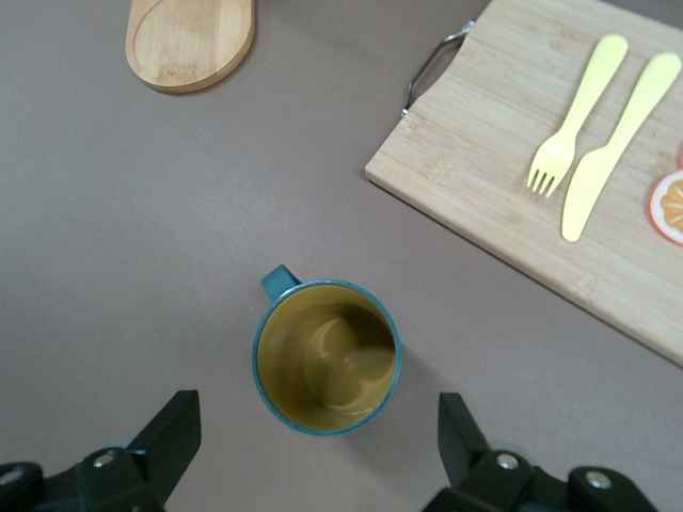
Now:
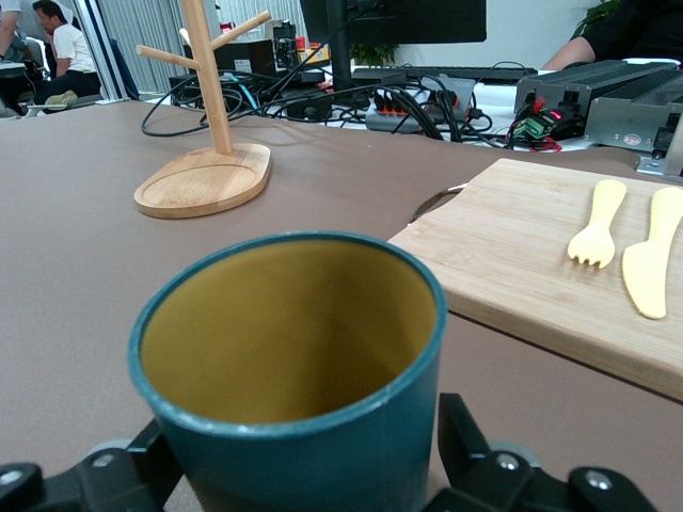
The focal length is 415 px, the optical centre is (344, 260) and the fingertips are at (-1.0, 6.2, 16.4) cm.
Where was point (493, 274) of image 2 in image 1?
[466, 190]
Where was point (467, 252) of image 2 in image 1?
[450, 160]
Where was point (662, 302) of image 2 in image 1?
[581, 225]
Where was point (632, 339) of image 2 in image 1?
[546, 261]
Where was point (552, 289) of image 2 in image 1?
[507, 208]
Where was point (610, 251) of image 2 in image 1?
[567, 164]
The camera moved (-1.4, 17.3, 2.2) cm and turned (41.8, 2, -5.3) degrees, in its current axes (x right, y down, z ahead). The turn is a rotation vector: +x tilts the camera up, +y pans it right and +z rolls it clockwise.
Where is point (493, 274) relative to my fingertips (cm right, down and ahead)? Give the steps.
Match in image 1: (466, 190)
Lens distortion: small
Without the rotation = (466, 190) rotated by (-41.8, -2, 5.3) degrees = (460, 534)
Shift in y = 534 − 274 = 260 px
Pixels from centre = 534 − 260 = 274 px
Depth = (focal length × move down − pixels from centre × move ahead) ÷ shift = (415 × 17.3 − 274 × 2.2) ÷ 260 = (7179.5 − 602.8) ÷ 260 = 6576.7 ÷ 260 = 25.3 cm
Right of the camera = (x − centre x) × depth ÷ focal length = (493 − 344) × 25.3 ÷ 415 = 9.1 cm
Down from the camera = (y − centre y) × depth ÷ focal length = (274 − 260) × 25.3 ÷ 415 = 0.9 cm
Offset = (right, down, depth) − fingertips = (9.1, 0.9, 25.3) − (-1.0, 6.2, 16.4) = (10.1, -5.3, 8.9) cm
Is that point where the fingertips would close? no
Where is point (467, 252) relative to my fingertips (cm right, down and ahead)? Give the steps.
Match in image 1: (450, 160)
Lens distortion: small
Without the rotation = (450, 160) rotated by (-41.8, -2, 5.3) degrees = (439, 494)
Shift in y = 494 − 252 = 242 px
Pixels from centre = 494 − 260 = 234 px
Depth = (focal length × move down − pixels from centre × move ahead) ÷ shift = (415 × 17.3 − 234 × 2.2) ÷ 242 = (7179.5 − 514.8) ÷ 242 = 6664.7 ÷ 242 = 27.5 cm
Right of the camera = (x − centre x) × depth ÷ focal length = (467 − 344) × 27.5 ÷ 415 = 8.2 cm
Down from the camera = (y − centre y) × depth ÷ focal length = (252 − 260) × 27.5 ÷ 415 = -0.5 cm
Offset = (right, down, depth) − fingertips = (8.2, -0.5, 27.5) − (-1.0, 6.2, 16.4) = (9.2, -6.7, 11.1) cm
Is that point where the fingertips would close? no
